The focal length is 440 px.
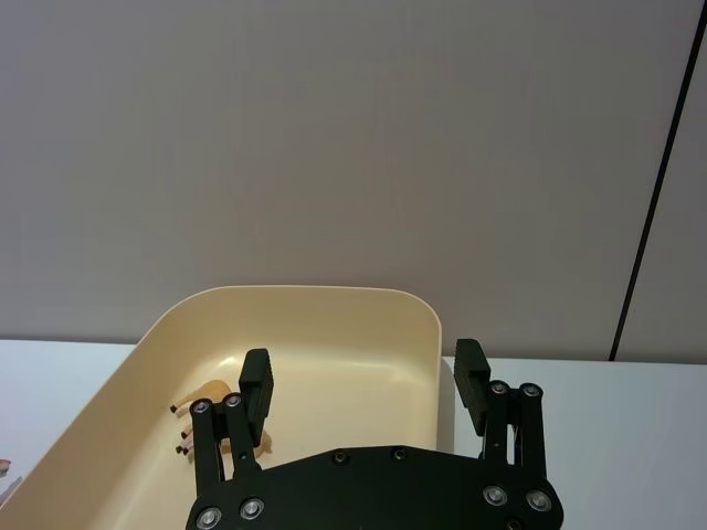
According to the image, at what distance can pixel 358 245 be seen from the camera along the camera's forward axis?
14.24 inches

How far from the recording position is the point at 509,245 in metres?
0.34

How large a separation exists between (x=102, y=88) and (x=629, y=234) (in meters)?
0.40

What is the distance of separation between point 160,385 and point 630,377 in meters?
0.41

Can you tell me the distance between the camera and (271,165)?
33.1cm

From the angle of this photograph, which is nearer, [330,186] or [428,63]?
[428,63]

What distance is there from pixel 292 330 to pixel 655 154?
0.32 metres

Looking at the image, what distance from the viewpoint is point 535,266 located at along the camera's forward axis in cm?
34.4

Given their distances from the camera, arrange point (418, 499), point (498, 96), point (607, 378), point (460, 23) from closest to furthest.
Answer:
point (418, 499), point (460, 23), point (498, 96), point (607, 378)

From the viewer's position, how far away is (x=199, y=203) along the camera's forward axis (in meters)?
0.36

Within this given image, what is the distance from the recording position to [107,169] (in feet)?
1.18

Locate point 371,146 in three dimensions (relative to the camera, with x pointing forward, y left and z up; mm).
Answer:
(308, -11, 84)

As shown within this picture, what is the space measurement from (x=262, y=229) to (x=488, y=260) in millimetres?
189

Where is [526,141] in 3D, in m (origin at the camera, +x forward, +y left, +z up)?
(0.287, -0.113, 0.082)

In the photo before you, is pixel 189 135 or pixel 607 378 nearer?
pixel 189 135

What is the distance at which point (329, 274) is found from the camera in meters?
0.39

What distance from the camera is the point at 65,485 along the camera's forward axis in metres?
0.30

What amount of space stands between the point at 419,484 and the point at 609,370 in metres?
0.33

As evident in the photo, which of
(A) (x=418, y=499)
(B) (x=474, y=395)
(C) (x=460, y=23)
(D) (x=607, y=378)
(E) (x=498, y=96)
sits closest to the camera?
(A) (x=418, y=499)

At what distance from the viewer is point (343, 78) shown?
0.28m

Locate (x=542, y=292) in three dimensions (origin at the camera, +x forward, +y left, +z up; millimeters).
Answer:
(356, -154, -22)

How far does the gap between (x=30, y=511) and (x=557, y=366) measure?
15.92 inches
